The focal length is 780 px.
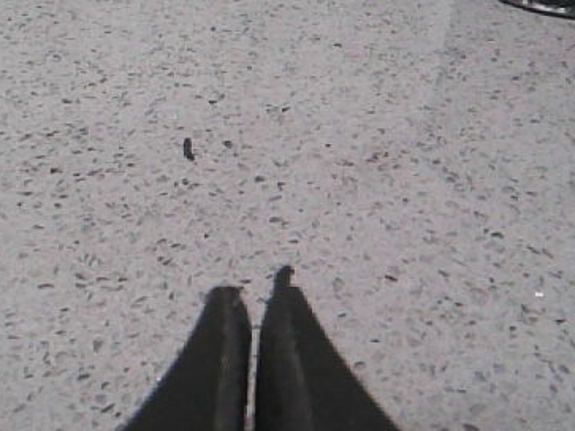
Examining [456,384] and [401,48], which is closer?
[456,384]

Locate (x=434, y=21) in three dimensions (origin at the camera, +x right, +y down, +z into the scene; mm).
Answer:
(56, -73, 292)

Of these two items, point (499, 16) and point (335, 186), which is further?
point (499, 16)

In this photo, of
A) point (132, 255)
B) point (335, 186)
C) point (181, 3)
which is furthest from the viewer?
point (181, 3)

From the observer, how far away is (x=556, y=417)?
0.541 ft

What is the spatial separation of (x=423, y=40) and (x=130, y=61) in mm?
105

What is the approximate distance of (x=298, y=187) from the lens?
0.212 meters

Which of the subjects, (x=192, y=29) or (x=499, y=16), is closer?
(x=192, y=29)

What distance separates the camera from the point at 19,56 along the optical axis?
0.253m

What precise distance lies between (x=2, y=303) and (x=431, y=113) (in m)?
0.139

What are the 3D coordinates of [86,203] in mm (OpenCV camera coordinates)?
(-52, -3, 201)

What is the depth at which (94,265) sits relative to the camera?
0.186 m

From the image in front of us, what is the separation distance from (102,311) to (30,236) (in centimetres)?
3.1

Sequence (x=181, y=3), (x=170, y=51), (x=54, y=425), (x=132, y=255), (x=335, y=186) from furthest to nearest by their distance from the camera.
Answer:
(x=181, y=3)
(x=170, y=51)
(x=335, y=186)
(x=132, y=255)
(x=54, y=425)

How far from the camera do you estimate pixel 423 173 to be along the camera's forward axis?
0.221m

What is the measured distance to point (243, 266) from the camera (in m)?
0.189

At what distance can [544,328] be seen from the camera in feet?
0.597

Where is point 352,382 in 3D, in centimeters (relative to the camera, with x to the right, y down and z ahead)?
(0.7, 1.8, 8.9)

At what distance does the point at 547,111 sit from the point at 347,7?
89mm

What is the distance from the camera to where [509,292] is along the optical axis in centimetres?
18.9

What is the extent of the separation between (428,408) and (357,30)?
0.159 metres

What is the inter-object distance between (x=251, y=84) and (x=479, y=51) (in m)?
0.086

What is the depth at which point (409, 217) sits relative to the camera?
0.206 m
